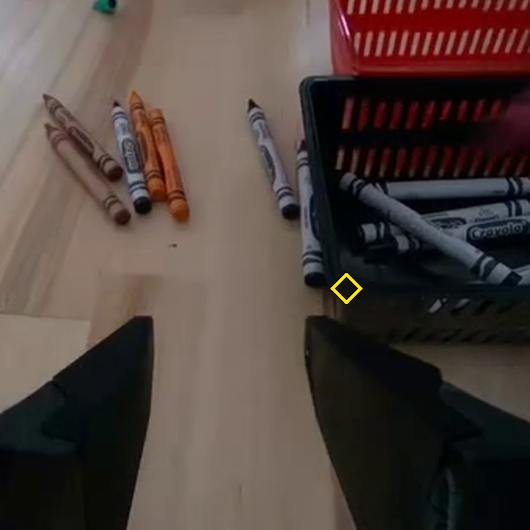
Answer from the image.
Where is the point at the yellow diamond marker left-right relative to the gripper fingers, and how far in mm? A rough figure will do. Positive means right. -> 34
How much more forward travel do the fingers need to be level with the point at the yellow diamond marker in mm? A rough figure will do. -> 39
